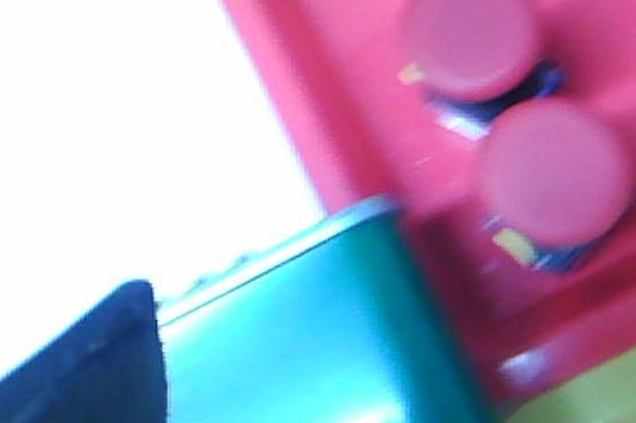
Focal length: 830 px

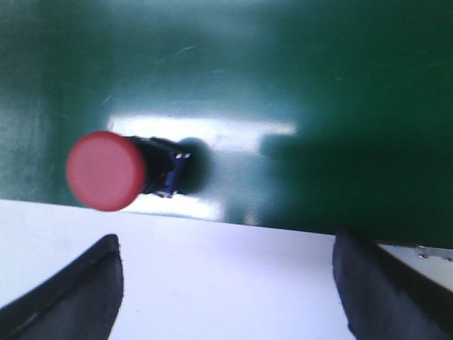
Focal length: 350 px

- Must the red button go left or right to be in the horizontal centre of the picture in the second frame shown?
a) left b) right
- b) right
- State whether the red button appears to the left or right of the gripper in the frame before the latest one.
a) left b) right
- b) right
